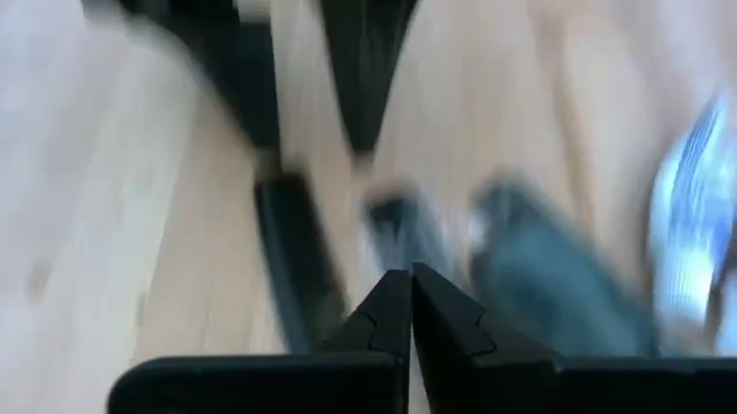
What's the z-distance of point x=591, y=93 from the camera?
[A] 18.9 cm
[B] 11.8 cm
[A] 18.9 cm

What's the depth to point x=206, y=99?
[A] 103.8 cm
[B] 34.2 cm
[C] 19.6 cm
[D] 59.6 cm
[C] 19.6 cm

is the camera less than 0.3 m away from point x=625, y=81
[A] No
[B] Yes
[B] Yes

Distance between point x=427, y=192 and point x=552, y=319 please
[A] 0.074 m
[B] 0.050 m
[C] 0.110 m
[A] 0.074 m

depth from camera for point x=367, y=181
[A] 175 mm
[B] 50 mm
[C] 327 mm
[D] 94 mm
[A] 175 mm

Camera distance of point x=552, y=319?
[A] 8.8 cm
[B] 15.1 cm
[B] 15.1 cm

